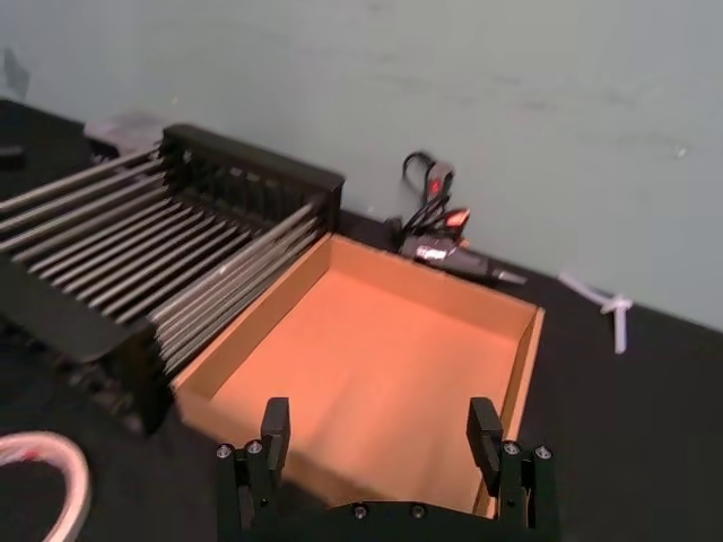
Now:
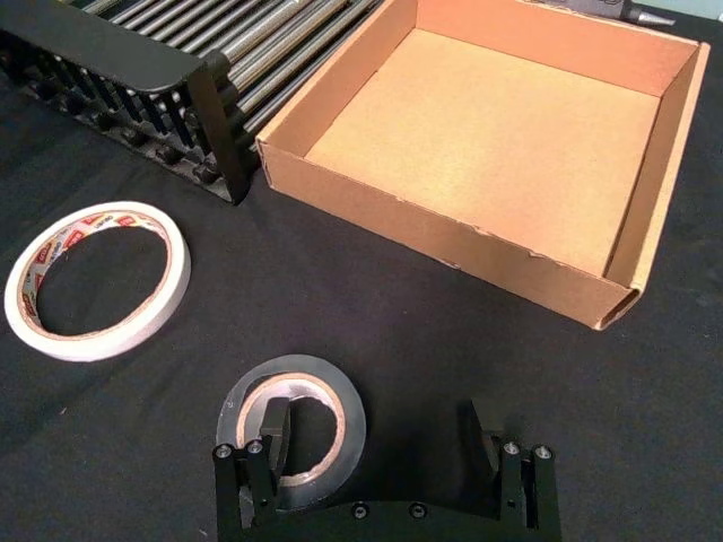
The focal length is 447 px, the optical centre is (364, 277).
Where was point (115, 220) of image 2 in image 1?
[20, 454]
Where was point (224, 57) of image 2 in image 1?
[151, 323]
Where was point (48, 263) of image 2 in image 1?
out of view
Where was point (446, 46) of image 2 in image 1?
[353, 288]
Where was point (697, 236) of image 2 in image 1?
hidden
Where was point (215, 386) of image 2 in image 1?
out of view
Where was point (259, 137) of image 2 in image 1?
[175, 380]
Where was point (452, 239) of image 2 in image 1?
[337, 485]
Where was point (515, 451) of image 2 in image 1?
on the gripper
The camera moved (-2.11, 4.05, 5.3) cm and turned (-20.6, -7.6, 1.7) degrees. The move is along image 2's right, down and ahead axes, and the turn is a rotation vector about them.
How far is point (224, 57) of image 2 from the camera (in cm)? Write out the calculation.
Match in image 1: (151, 323)
Lens distortion: small
Without the rotation = (151, 323) rotated by (20.6, 7.6, -1.7) degrees = (215, 167)
Parallax in y = 167 − 57 = 110 px
Pixels from centre = 167 − 277 = -110 px
Depth = (focal length × move down − pixels from centre × move ahead) ÷ parallax = (447 × 4.05 − (-110) × 5.3) ÷ 110 = (1810.35 − (-583)) ÷ 110 = 2393.35 ÷ 110 = 21.8 cm
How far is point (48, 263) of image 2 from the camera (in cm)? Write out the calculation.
Match in image 1: out of view, so can't triangulate
Estimated depth ≈ 24.6 cm
